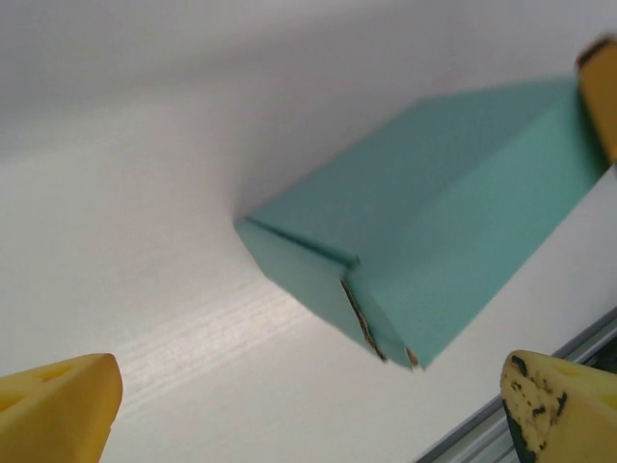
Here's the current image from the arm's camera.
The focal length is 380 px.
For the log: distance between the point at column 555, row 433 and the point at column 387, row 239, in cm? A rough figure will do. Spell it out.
six centimetres
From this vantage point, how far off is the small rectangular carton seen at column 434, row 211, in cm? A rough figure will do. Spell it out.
twelve centimetres
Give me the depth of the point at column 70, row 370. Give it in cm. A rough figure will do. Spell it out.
eight centimetres
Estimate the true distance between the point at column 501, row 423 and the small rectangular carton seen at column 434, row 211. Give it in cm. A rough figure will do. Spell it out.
thirty-four centimetres
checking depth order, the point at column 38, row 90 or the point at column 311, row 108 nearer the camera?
the point at column 38, row 90
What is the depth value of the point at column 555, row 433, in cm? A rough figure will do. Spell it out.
eight centimetres
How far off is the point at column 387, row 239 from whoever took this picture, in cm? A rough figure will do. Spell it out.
eleven centimetres
